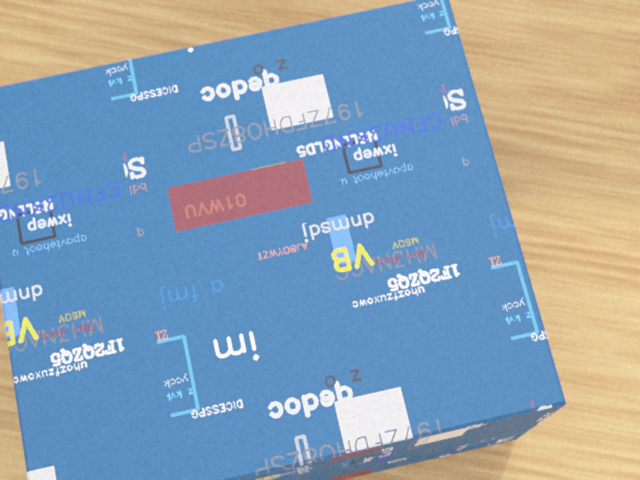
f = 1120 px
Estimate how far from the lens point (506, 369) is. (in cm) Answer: Depth: 27.2 cm.
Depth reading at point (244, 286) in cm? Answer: The camera is 27.9 cm from point (244, 286).
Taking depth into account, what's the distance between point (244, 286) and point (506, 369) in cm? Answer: They're about 6.8 cm apart.
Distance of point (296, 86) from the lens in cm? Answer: Estimated at 29.4 cm.
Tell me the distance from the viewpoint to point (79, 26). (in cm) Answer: Roughly 38.6 cm.
